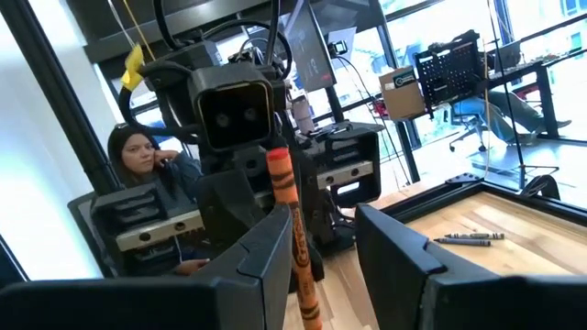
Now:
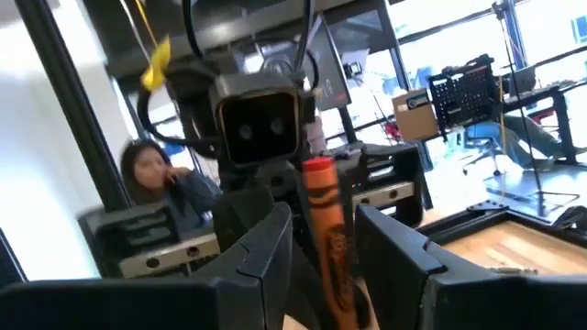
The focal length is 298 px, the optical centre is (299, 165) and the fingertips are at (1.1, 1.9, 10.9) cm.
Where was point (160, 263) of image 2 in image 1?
[152, 237]
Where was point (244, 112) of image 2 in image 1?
[220, 102]
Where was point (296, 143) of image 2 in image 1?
[269, 129]
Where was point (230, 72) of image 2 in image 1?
[205, 67]
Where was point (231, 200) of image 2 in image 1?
[212, 181]
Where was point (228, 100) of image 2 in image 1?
[205, 93]
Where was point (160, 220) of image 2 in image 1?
[149, 200]
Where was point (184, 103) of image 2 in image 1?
[163, 93]
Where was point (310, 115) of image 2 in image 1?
[282, 103]
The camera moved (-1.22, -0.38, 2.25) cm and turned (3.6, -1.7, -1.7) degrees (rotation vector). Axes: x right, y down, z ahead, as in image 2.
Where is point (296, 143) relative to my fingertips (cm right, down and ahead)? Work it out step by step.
Same point in image 1: (269, 129)
Lens distortion: small
With the camera's turn undone = (269, 129) rotated by (-3.6, 1.7, 1.7) degrees = (279, 147)
Disparity in x = 279 - 296 = -17 px
Pixels from centre = 279 - 299 = -20 px
Depth = (focal length × move right - pixels from centre × move ahead) / disparity = (298 × (-1.22) - (-20) × 2.25) / (-17) = (-363.56 - (-45)) / (-17) = -318.56 / (-17) = 18.7 cm
Right of the camera = (x - centre x) × depth / focal length = (296 - 299) × 18.7 / 298 = -0.2 cm
Down from the camera = (y - centre y) × depth / focal length = (143 - 165) × 18.7 / 298 = -1.4 cm
From the fingertips = (right, down, depth) - fingertips = (-0.2, -1.4, 18.7) - (1.1, 1.9, 10.9) = (-1.3, -3.3, 7.8) cm
Between the fingers? no
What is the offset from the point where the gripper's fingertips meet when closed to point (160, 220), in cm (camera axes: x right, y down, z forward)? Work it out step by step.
Same point in image 1: (149, 200)
Lens distortion: small
With the camera's turn undone = (149, 200) rotated by (-3.6, 1.7, 1.7) degrees = (157, 214)
Disparity in y = 214 - 220 = -6 px, too small to triangulate
Estimated depth ≈ 15.6 cm
Right of the camera = (x - centre x) × depth / focal length = (160 - 299) × 15.6 / 298 = -7.3 cm
Down from the camera = (y - centre y) × depth / focal length = (220 - 165) × 15.6 / 298 = 2.9 cm
From the fingertips = (right, down, depth) - fingertips = (-7.3, 2.9, 15.6) - (1.1, 1.9, 10.9) = (-8.4, 1.0, 4.7) cm
Between the fingers? no
